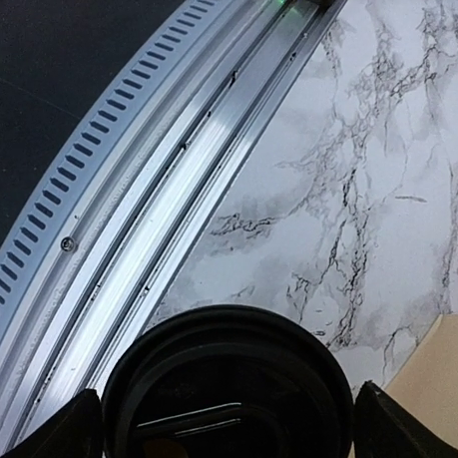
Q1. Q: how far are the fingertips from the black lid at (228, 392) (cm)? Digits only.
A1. 0.7

